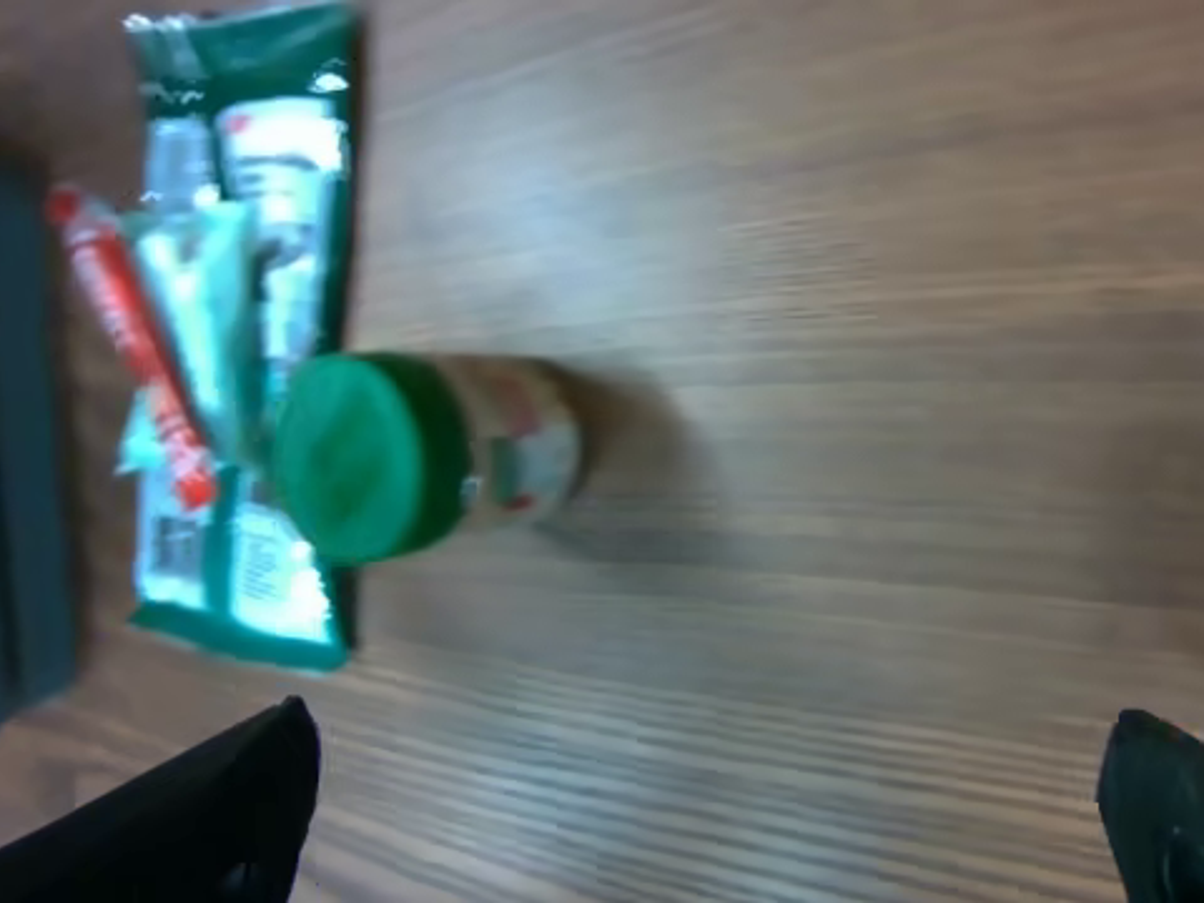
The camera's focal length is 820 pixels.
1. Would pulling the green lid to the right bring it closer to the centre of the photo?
Yes.
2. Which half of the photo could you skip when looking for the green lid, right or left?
Right.
